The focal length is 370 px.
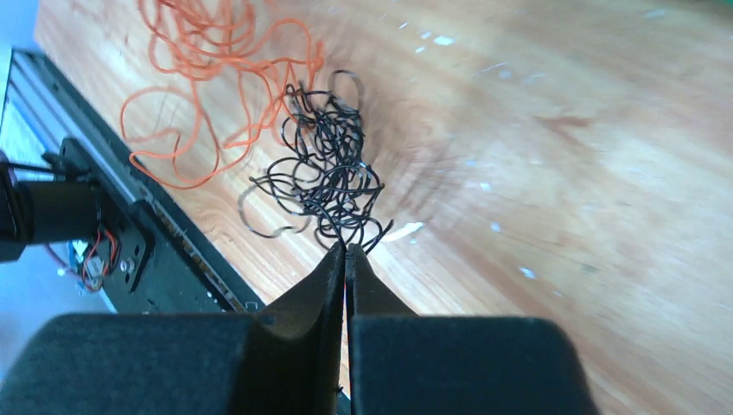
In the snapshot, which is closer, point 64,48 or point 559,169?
point 559,169

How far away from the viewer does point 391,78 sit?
0.212 meters

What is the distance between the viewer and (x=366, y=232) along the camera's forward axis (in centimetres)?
22.5

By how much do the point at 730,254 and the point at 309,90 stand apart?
0.224 m

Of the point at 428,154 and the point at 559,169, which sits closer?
the point at 559,169

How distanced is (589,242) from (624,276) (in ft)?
0.062

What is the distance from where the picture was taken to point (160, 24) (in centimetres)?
32.8

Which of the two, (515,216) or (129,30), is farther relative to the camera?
(129,30)

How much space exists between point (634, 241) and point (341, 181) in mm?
149

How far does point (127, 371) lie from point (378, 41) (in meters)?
0.216

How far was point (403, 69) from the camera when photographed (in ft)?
0.682

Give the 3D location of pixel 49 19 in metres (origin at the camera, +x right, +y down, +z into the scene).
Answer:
(-0.380, -0.226, 0.447)

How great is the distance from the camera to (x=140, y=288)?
359 millimetres

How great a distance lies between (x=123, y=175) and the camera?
38.3 cm

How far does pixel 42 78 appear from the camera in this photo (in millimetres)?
479

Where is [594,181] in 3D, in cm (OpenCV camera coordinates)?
(10.2, -1.0, 16.3)

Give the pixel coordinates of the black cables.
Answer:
[333,172]

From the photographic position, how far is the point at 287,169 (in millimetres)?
257
